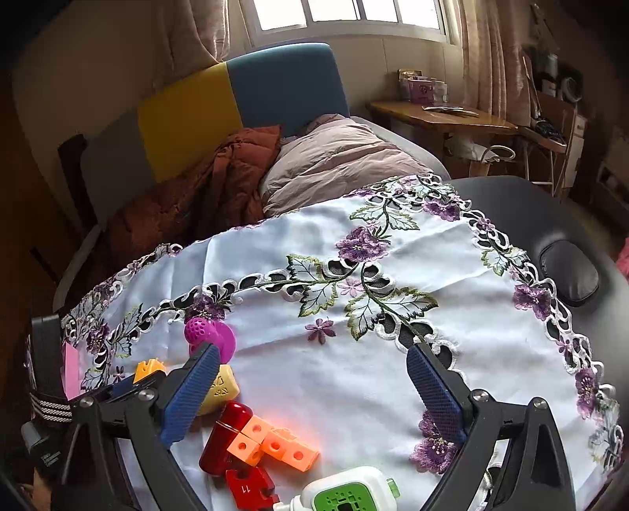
Q1. Tell me how far into the scene the surface at (442, 252) sits, measured from the camera.
A1. Roughly 26.5 cm.

Q2. For this image, determine the depth of the surface at (142, 412).
A2. 5.5 cm, roughly.

Q3. Along the viewing direction, how far away is the red cylinder at (224, 436)?
A3. Close to 15.1 cm.

Q4. How far is the surface at (175, 207) from me, looking through this camera?
A4. Roughly 53.5 cm.

Q5. What depth would a depth sensor at the camera report for the surface at (289, 162)?
A5. Its depth is about 52.6 cm.

Q6. So how far away from us is the surface at (487, 397) in this picture?
A6. That's 6.2 cm.

Q7. distance the red cylinder at (224, 436) and the surface at (442, 252)
A7. Around 29.9 cm, point to point.

Q8. How far from the camera would you say the surface at (416, 233) is?
A8. Looks like 29.4 cm.

